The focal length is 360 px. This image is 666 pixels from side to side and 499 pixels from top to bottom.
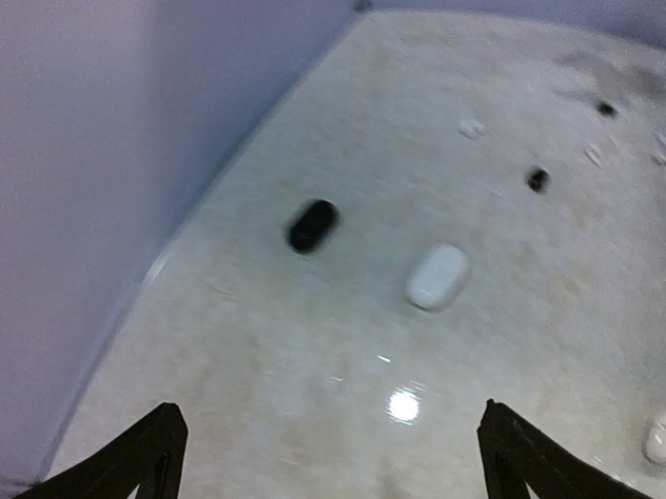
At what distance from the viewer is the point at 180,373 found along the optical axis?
37.0 cm

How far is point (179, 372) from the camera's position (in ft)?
1.218

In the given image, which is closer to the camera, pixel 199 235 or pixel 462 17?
pixel 199 235

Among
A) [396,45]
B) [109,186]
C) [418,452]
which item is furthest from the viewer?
[396,45]

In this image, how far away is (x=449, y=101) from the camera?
1.511 feet

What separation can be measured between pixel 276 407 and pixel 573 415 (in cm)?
27.4

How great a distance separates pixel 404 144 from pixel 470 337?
0.258 metres

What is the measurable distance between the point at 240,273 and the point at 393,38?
0.515 m

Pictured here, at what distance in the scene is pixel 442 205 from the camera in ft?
1.250

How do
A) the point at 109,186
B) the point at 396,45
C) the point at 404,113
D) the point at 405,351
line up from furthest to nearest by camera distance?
the point at 396,45 > the point at 404,113 > the point at 109,186 > the point at 405,351

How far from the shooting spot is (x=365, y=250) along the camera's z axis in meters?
0.382

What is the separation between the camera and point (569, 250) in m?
0.309

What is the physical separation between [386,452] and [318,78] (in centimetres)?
57.3

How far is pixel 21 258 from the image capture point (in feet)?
1.053

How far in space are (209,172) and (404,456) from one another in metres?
0.487

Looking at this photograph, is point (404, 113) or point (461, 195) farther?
point (404, 113)

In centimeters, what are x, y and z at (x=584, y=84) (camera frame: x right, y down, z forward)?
(37.9, -24.6, 40.8)

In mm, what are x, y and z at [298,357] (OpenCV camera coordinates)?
(-34, 107, 343)

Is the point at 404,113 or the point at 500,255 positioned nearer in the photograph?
the point at 500,255

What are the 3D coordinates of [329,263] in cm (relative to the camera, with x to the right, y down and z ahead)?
(-0.4, 1.5, 38.7)

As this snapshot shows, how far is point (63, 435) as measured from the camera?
369mm

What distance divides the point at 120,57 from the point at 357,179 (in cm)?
34.8

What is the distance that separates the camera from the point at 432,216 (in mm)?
377
